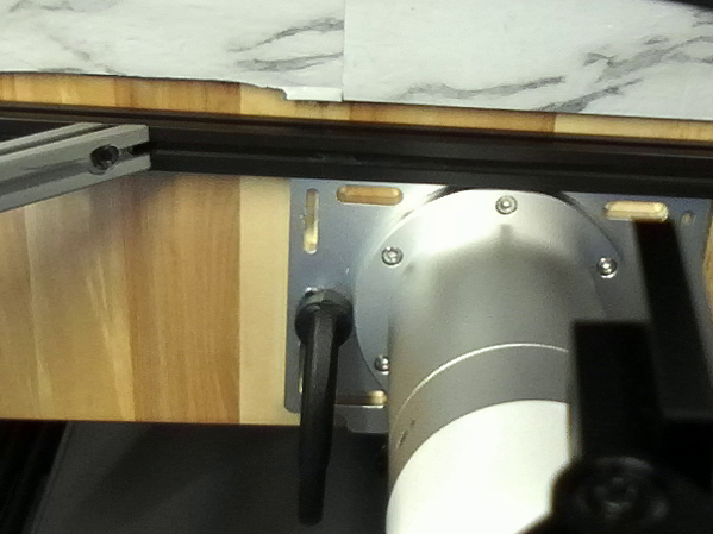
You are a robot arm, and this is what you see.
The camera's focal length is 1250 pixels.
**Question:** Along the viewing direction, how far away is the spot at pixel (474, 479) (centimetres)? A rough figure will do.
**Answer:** The camera is 39 centimetres from the spot at pixel (474, 479).

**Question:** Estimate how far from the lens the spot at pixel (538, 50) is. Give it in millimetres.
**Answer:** Roughly 514 millimetres from the viewpoint.

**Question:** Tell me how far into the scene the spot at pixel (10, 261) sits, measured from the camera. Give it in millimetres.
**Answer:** I'd say 574 millimetres.

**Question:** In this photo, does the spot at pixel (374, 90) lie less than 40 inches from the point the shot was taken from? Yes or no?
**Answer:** Yes.

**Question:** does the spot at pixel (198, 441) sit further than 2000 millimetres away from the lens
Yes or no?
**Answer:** No.

